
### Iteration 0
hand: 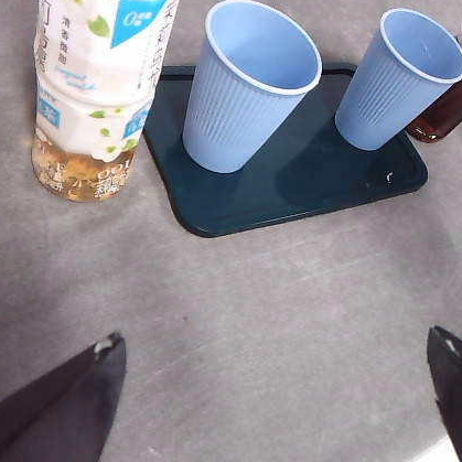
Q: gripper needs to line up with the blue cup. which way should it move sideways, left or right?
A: Right
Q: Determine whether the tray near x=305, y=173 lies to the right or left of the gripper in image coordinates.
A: Right
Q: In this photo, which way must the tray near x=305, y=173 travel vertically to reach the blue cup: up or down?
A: Up

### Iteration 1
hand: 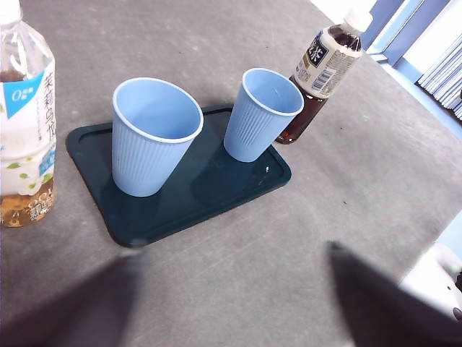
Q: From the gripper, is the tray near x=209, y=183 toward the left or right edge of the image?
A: Left
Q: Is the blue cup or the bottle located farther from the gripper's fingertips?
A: The blue cup
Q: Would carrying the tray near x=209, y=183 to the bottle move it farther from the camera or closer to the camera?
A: Closer
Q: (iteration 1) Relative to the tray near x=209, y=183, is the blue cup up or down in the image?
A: Up
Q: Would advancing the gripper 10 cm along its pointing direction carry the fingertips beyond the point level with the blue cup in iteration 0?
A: Nope
